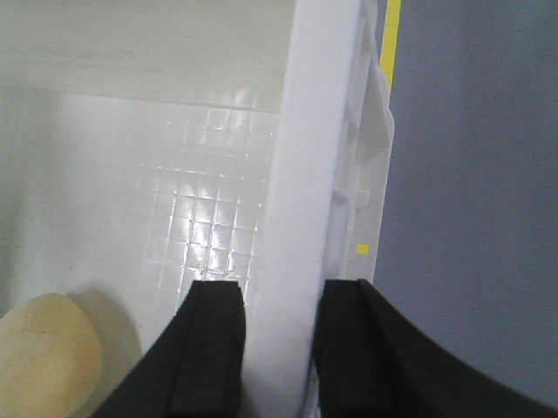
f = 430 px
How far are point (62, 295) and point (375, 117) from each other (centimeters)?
Roughly 27.4 cm.

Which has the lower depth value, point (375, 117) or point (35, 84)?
Point (375, 117).

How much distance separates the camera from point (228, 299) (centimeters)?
Roughly 9.6 cm.

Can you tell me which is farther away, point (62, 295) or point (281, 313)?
Point (62, 295).

